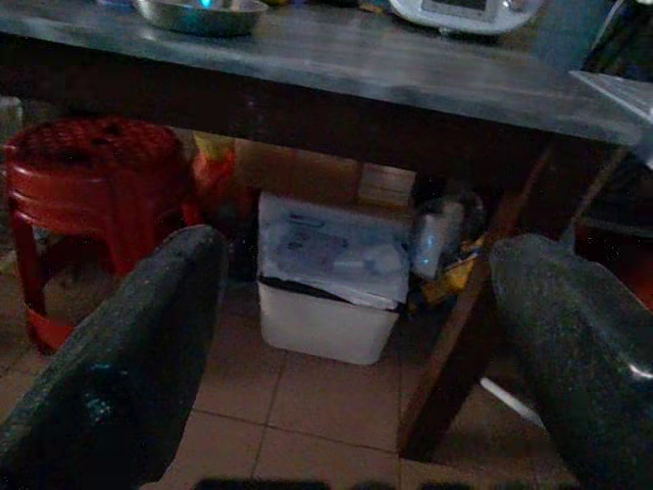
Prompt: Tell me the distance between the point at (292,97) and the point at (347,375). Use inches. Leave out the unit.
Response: 27.3

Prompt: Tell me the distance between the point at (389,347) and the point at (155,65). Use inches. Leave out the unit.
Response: 32.0

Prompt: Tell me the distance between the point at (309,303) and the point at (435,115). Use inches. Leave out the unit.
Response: 20.7

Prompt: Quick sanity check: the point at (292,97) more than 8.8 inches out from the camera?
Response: yes

